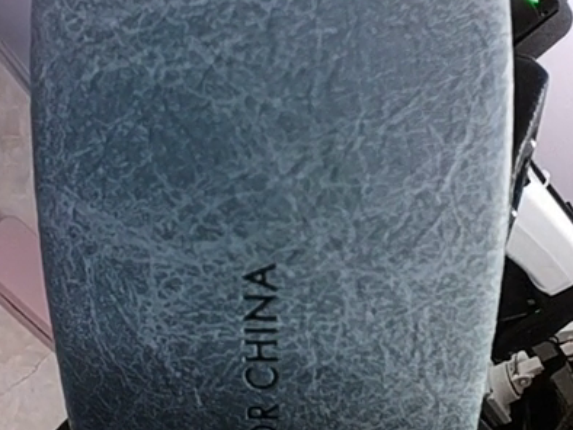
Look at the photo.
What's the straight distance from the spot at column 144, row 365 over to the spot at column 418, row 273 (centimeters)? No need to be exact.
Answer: Just about 4 centimeters.
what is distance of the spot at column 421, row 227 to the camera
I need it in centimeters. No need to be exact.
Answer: Estimated at 6 centimeters.
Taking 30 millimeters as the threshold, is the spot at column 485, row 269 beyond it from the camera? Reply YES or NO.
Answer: YES
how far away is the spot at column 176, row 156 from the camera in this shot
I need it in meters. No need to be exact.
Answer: It's roughly 0.06 meters from the lens.
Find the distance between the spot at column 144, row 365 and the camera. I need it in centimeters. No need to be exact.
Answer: Approximately 6 centimeters.
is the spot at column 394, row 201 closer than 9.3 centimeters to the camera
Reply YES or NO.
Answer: YES
